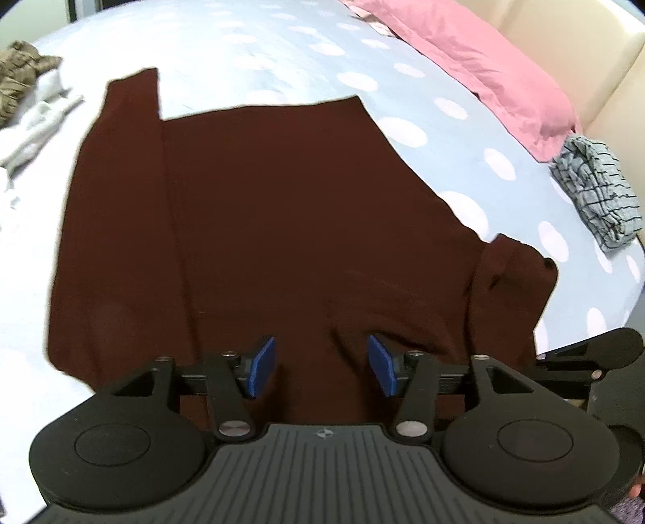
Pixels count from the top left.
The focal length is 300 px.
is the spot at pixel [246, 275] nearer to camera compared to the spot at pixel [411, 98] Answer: Yes.
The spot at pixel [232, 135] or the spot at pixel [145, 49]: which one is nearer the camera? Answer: The spot at pixel [232, 135].
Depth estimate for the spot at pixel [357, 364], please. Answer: 205 mm.
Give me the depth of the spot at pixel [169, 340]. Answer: 185 mm.
